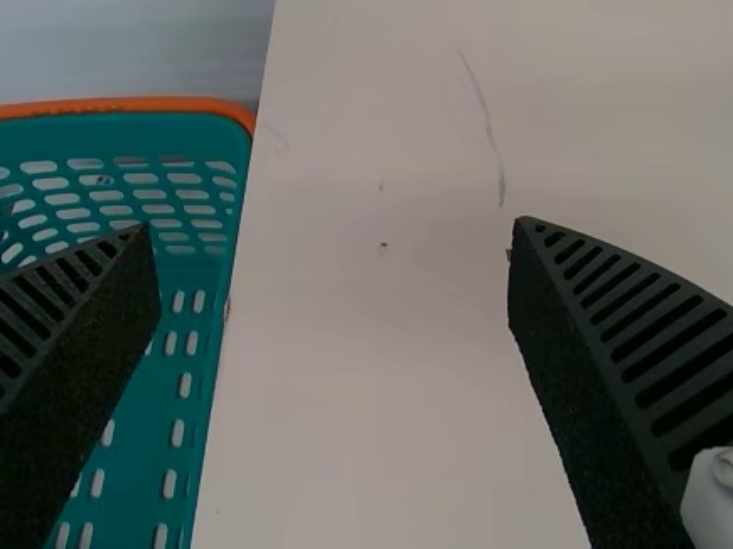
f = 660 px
whats closer to the camera pixel (379, 174) or pixel (73, 159)
pixel (379, 174)

i need the depth for pixel (551, 10)
Round it.
36 cm

If I'm looking through this camera, how far away is pixel (270, 538)? Round it.
26 cm

